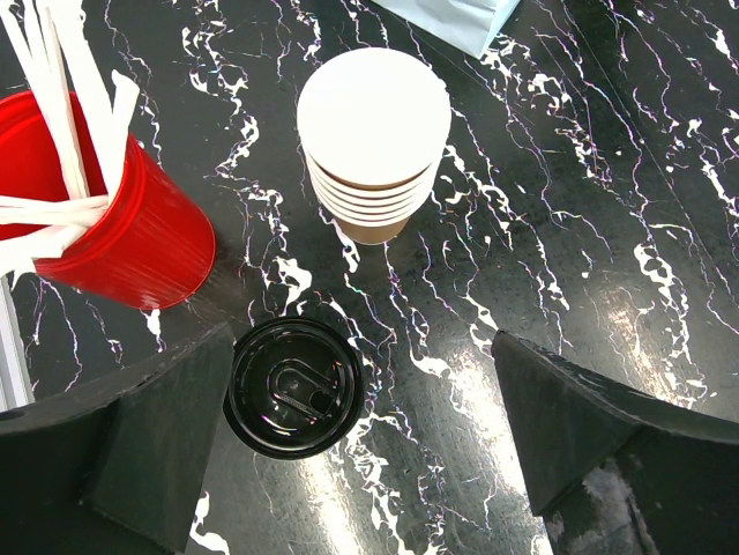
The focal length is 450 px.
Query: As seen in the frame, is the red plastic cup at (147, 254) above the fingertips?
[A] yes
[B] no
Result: A
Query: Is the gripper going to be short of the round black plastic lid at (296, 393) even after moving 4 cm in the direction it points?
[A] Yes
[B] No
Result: A
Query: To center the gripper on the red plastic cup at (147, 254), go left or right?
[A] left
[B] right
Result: A
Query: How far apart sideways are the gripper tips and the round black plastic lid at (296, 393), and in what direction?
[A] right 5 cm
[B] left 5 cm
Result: B
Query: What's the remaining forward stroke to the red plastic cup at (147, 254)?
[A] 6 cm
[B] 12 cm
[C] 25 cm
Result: B
